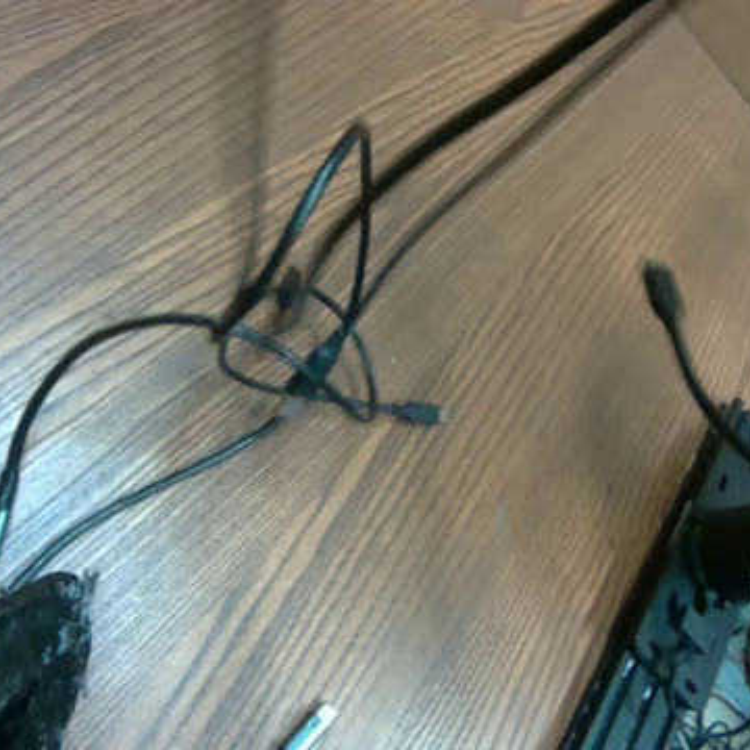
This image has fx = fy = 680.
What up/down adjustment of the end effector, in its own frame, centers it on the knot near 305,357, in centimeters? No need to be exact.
Down 9 cm.
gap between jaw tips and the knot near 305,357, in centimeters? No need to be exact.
Around 31 cm.
